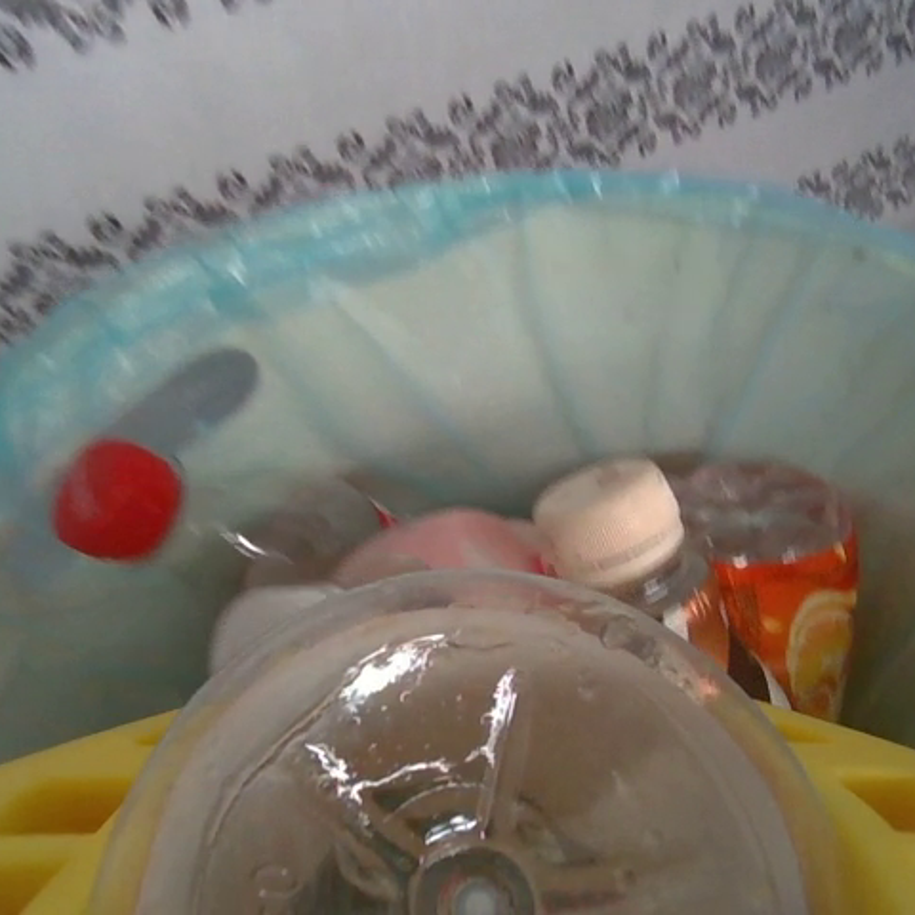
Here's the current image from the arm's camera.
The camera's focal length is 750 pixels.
Q1. A cursor meant for the red cap seen at x=119, y=500 was placed on the ribbed cream cap seen at x=610, y=525 by mistake. Which direction, as seen in this photo, corrects it: left or right?
A1. left

Q2. After rotating the picture a whole turn, is the orange-label bottle seen at x=790, y=591 on the left or right of the ribbed cream cap seen at x=610, y=525?
A2. right

Q3. To have a horizontal scan of the image reach the red cap seen at x=119, y=500 only after the orange-label bottle seen at x=790, y=591, should it begin at the left or right edge?
A3. right

